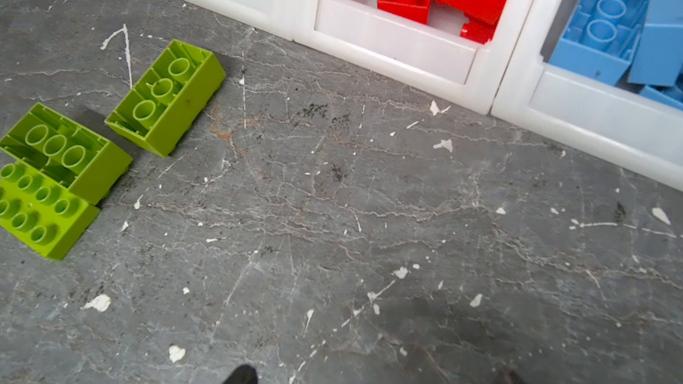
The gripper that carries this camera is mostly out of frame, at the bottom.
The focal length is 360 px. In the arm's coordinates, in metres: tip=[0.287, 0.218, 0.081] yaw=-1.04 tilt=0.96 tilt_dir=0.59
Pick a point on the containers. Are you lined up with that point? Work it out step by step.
Containers: at (384, 41)
Spot straight below the gripper: (386, 380)
Error right in the picture ≈ 0.004 m
Error up in the picture ≈ 0.149 m
Picture right, in the arm's axes = (cos(yaw), sin(yaw)) = (cos(-1.04), sin(-1.04)) = (0.506, -0.862)
Picture up, in the arm's axes = (-sin(yaw), cos(yaw)) = (0.862, 0.506)
Move = error right · picture right + error up · picture up = 0.004 · (0.506, -0.862) + 0.149 · (0.862, 0.506) = (0.130, 0.072) m
Goal = tip + move = (0.287, 0.218) + (0.130, 0.072) = (0.417, 0.290) m
Distance to move = √(0.130² + 0.072²) = 0.149 m
Lined up (within 0.02 m)? 0.149 ≥ 0.02, so no
